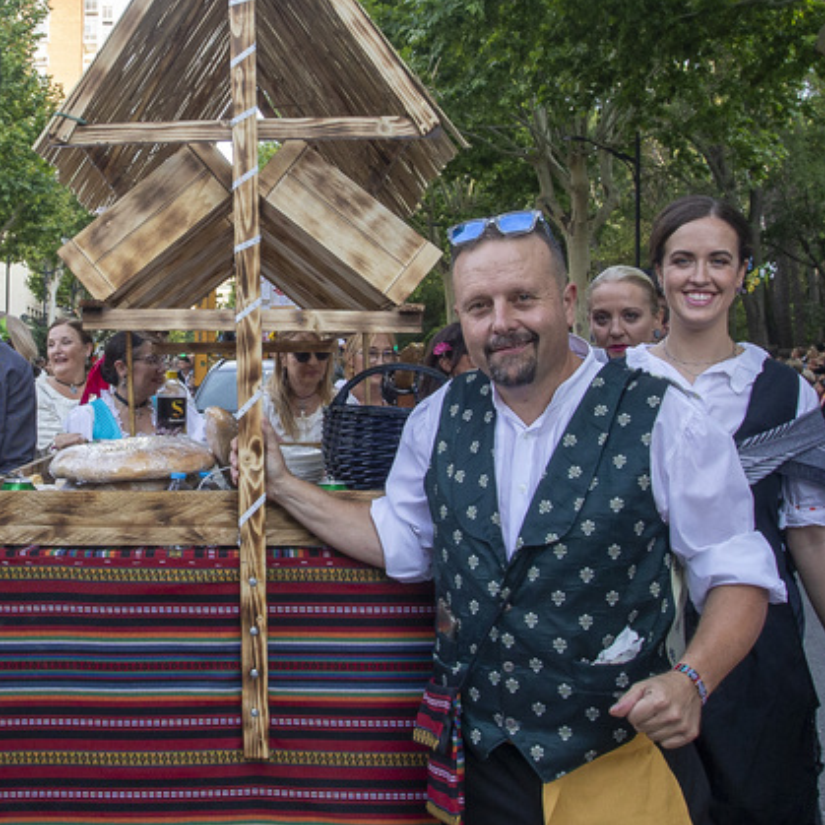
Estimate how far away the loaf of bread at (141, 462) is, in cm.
256.4
